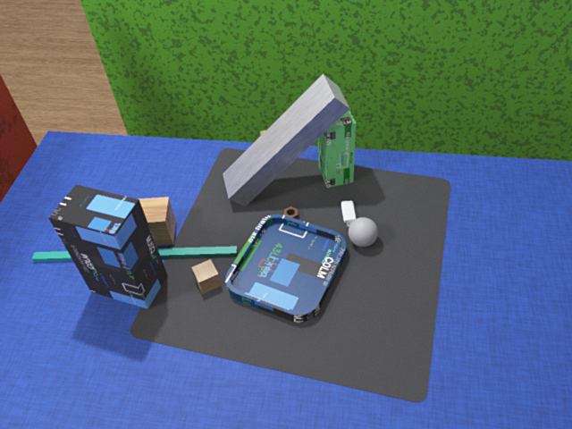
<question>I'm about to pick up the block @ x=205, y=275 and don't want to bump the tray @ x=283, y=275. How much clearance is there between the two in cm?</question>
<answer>0.8</answer>
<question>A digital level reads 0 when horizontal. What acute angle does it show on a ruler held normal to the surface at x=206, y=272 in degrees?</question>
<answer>90</answer>
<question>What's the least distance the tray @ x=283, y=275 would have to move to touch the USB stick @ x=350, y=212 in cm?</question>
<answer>2.4</answer>
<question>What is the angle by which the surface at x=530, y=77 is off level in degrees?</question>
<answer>90</answer>
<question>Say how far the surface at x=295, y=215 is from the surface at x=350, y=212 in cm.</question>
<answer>8.0</answer>
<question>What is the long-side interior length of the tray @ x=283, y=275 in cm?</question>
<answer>13.1</answer>
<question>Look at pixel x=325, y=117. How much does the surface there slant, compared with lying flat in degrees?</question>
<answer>90</answer>
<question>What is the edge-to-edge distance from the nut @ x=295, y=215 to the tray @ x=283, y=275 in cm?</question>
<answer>0.4</answer>
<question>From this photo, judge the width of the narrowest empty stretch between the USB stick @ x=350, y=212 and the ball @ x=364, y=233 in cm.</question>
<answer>0.8</answer>
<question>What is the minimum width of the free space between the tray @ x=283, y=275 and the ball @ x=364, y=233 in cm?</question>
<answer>0.8</answer>
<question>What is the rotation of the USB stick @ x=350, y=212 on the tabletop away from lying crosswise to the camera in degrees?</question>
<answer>87</answer>
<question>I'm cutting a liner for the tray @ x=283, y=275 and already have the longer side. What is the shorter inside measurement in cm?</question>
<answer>11.7</answer>
